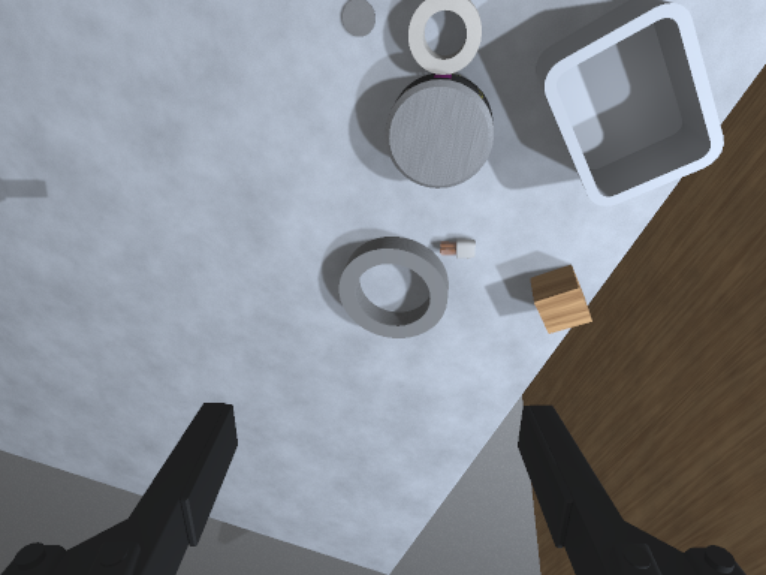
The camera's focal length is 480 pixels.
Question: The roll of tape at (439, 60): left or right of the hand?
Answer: Right.

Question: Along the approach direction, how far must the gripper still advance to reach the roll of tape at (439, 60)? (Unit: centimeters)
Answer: 28.4 cm.

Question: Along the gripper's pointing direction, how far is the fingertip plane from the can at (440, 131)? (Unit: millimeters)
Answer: 278 mm.

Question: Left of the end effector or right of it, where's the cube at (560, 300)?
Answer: Right.

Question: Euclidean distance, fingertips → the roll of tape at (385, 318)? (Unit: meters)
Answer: 0.375 m.

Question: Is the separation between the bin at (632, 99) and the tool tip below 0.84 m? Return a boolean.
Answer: True

